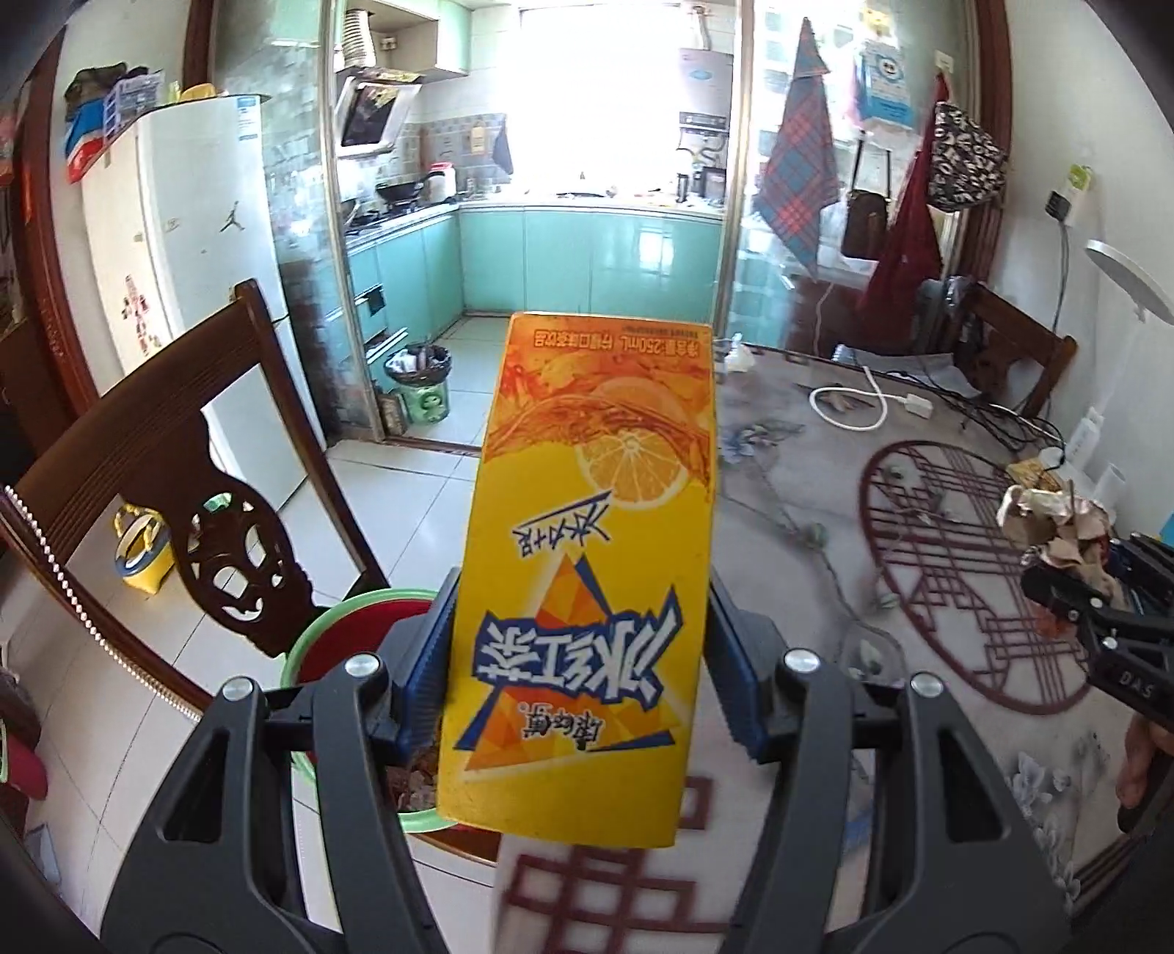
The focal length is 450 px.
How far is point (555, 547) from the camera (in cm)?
9.7
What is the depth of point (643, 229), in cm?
230.3
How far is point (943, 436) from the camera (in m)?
0.532
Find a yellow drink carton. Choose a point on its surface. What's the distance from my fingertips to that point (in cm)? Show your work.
Where the fingertips would meet: pixel (584, 578), depth ≈ 13.1 cm
Yellow drink carton: pixel (588, 558), depth ≈ 9.5 cm
Ahead = object depth - fingertip depth = 9.5 - 13.1 = -3.6 cm
Right of the fingertips ≈ 0.1 cm
Down from the fingertips ≈ -1.4 cm
Distance = √(ahead² + right² + down²) = √((-3.6)² + 0.1² + (-1.4)²) = 3.9 cm
